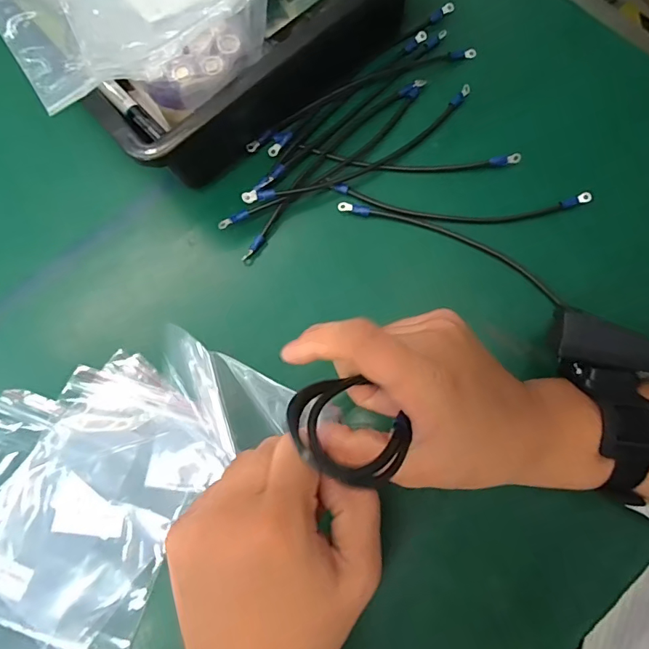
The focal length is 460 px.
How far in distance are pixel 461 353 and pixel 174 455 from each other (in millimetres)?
226

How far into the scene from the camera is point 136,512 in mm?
346

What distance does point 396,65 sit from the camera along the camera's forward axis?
0.41 metres

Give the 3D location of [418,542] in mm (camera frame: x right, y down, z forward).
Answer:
(67, 147, 315)

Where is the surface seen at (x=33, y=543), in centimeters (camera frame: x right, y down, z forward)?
(-20.4, 15.4, 35.1)

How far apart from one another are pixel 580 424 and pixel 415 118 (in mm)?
286

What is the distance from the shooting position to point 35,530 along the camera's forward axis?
0.35 m

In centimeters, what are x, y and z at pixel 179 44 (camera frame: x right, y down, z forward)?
(-10.1, -20.0, 32.2)

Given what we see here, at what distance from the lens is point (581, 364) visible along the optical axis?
26.8 cm

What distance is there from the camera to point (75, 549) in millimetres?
345

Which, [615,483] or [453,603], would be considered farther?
[453,603]

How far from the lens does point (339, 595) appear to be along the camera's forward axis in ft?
0.73

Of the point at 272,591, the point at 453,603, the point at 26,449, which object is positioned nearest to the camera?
the point at 272,591

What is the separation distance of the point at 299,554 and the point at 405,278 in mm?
231

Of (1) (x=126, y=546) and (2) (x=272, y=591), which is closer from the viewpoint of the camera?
(2) (x=272, y=591)

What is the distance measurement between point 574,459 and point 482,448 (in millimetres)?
59

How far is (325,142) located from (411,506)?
0.994 feet

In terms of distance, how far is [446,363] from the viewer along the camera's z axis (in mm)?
228

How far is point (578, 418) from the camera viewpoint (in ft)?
0.82

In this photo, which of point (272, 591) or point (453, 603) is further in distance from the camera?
point (453, 603)

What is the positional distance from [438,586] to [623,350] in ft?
0.64

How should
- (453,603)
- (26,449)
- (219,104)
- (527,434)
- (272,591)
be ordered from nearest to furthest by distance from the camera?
(272,591) → (527,434) → (453,603) → (219,104) → (26,449)

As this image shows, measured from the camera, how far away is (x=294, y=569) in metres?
0.21
